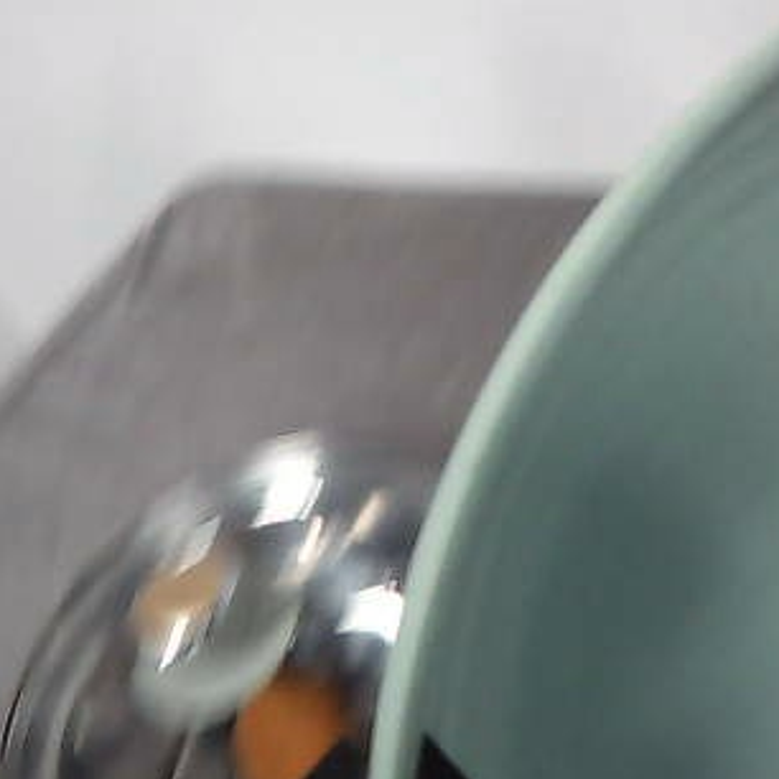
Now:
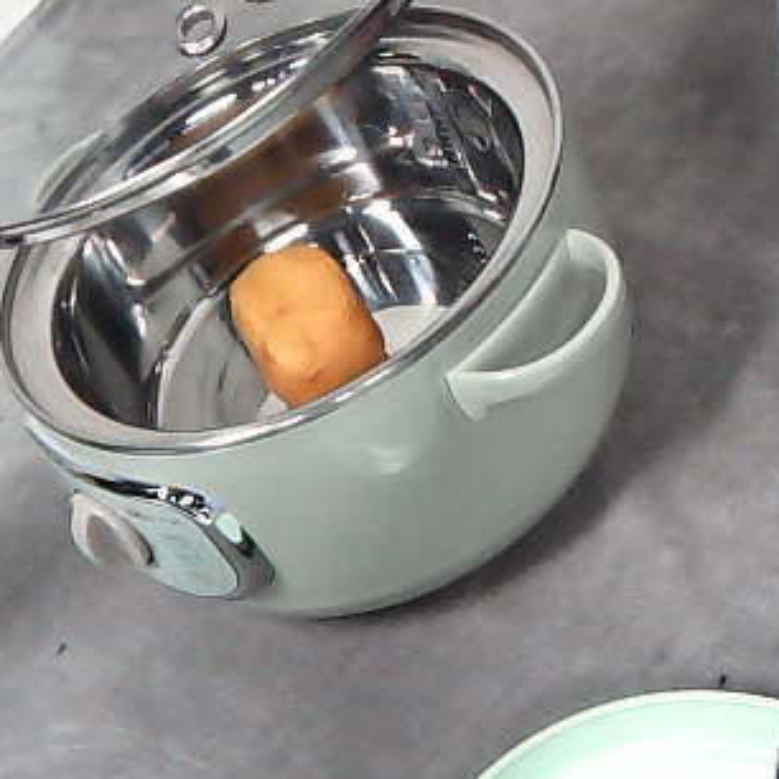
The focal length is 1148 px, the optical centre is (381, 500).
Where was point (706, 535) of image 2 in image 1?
out of view
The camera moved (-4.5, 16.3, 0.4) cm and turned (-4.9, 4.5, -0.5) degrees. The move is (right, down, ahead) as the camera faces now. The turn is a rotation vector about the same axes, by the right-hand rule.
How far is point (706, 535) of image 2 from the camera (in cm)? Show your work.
In image 1: out of view, so can't triangulate
Depth ≈ 45.0 cm
